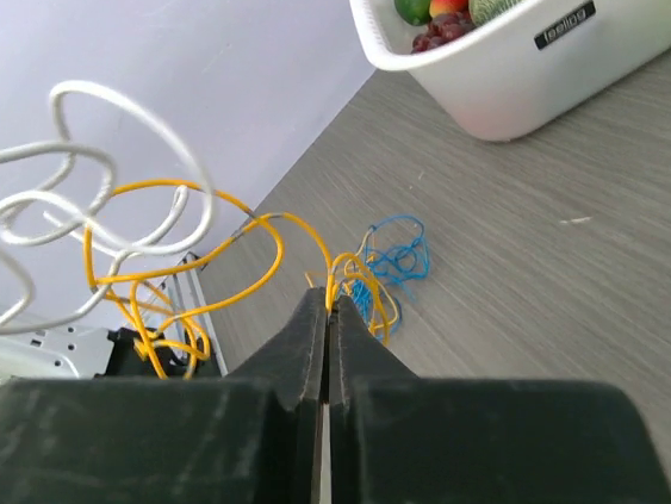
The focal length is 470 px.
How far back from the lens is the surface at <466, 190>, in mm?
Answer: Approx. 467 mm.
Estimate the distance from the camera to the surface at <4, 109>. I need it in mm.
Answer: Approx. 598 mm.
Out of the surface at <396, 215> and the surface at <120, 230>, which is closer in?
Answer: The surface at <396, 215>.
Which has the larger depth value, the surface at <365, 72> or the surface at <507, 296>?
Answer: The surface at <365, 72>.
